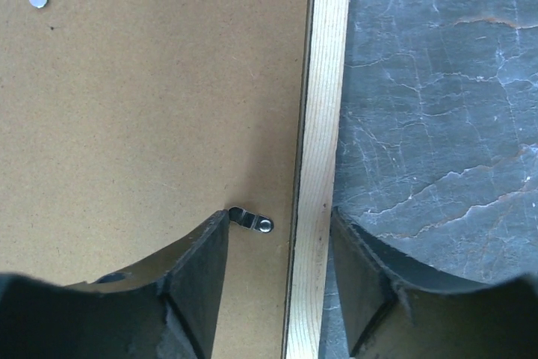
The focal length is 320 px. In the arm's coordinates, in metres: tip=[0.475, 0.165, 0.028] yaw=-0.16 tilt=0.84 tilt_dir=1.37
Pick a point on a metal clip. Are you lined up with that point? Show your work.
Metal clip: pixel (250, 221)
Spot straight below the gripper: (278, 212)
Gap right in the picture: about -0.015 m
Gap up in the picture: about -0.003 m
Picture right, in the arm's axes = (cos(yaw), sin(yaw)) = (cos(-0.16), sin(-0.16)) = (0.987, -0.159)
Picture up, in the arm's axes = (-sin(yaw), cos(yaw)) = (0.159, 0.987)
Move = gap right * picture right + gap up * picture up = -0.015 * (0.987, -0.159) + (-0.003) * (0.159, 0.987) = (-0.015, -0.001) m
Target = tip + move = (0.475, 0.165) + (-0.015, -0.001) = (0.460, 0.164) m
Length of the move = sqrt((-0.015)^2 + (-0.001)^2) = 0.015 m
Lined up (within 0.02 m)? 0.015 < 0.02, so yes
